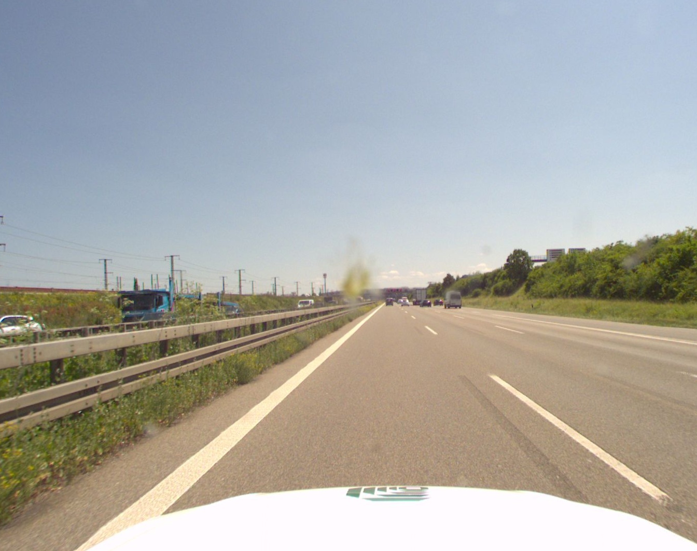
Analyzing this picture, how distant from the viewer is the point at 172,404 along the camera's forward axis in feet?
22.2

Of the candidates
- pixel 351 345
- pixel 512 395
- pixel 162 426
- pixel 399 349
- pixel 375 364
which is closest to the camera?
pixel 162 426

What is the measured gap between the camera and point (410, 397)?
7701 mm

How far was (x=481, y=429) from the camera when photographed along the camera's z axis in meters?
5.61

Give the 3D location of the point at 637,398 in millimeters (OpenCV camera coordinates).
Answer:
(4254, 1783, 7057)

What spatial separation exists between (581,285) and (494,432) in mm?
53944

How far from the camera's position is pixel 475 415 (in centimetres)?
634

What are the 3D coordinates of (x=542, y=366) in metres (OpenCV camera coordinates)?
(4.28, 1.97, 10.70)

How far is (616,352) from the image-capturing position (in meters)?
13.2

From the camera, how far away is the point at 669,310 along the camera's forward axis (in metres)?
30.6

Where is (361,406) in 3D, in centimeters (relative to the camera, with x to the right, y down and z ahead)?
(20, 187, 717)

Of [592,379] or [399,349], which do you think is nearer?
[592,379]

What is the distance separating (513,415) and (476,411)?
48cm

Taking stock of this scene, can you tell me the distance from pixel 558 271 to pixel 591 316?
37.6 m

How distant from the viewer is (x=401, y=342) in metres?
17.6

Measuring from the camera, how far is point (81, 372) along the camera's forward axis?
242 inches

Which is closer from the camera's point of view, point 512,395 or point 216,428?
point 216,428

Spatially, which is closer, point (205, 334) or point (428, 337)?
point (205, 334)

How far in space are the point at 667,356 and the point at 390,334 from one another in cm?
1124

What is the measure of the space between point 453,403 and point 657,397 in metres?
3.10

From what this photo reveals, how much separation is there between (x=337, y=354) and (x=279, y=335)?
1.74 metres

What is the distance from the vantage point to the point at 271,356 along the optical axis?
41.1 feet

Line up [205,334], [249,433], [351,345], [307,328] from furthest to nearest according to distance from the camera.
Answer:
[307,328], [351,345], [205,334], [249,433]
